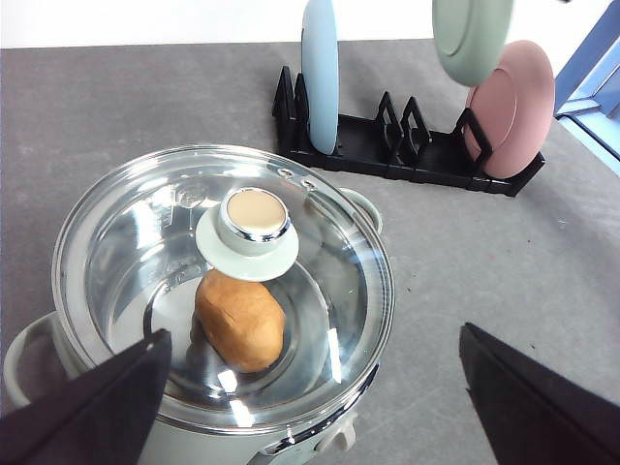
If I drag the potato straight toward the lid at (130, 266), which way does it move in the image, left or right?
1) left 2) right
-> 1
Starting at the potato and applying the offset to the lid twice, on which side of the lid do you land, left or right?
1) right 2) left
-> 2
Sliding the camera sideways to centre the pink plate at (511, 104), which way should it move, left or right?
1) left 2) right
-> 2
